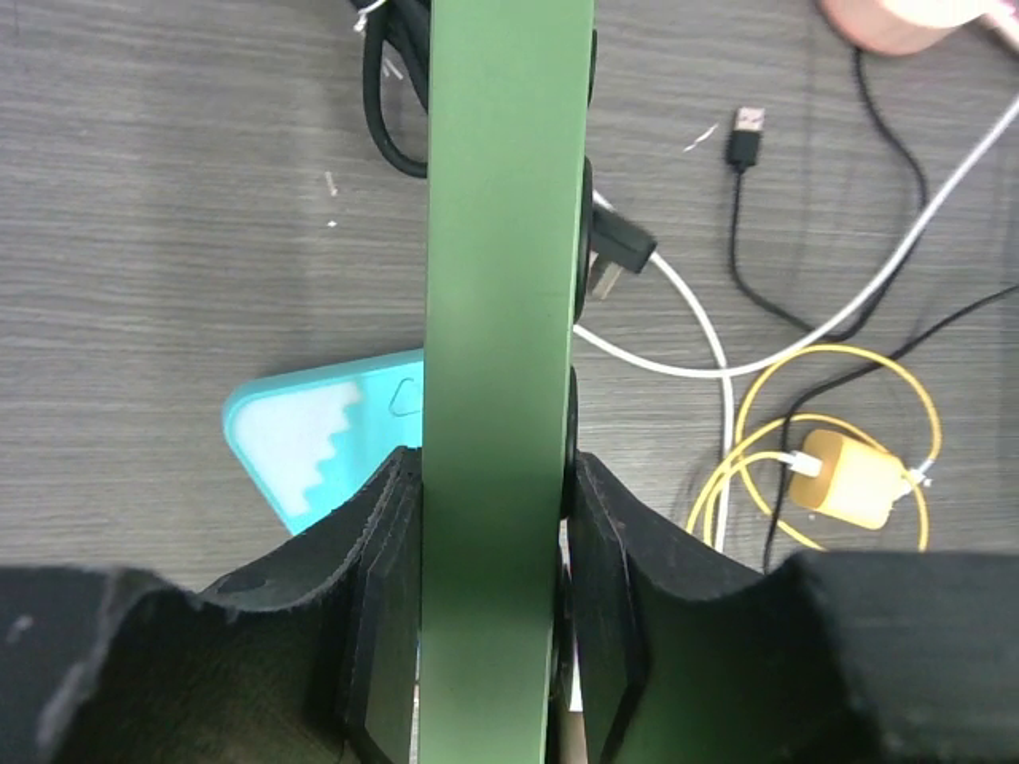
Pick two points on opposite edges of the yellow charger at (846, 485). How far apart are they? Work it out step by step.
Actual size: about 4.0 cm
Edge pixels: (836, 517), (861, 443)
Size in the image = sqrt((861 - 836)^2 + (517 - 443)^2) = 78 px
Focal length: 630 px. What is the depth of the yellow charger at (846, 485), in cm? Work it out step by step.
Distance from the camera = focal length * actual size / size in the image = 630 * 4.0 / 78 = 32.3 cm
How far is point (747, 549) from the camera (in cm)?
33.8
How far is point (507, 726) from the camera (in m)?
0.130
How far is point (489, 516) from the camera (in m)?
0.122
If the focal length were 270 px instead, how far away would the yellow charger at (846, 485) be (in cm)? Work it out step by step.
Distance from the camera = focal length * actual size / size in the image = 270 * 4.0 / 78 = 13.8 cm
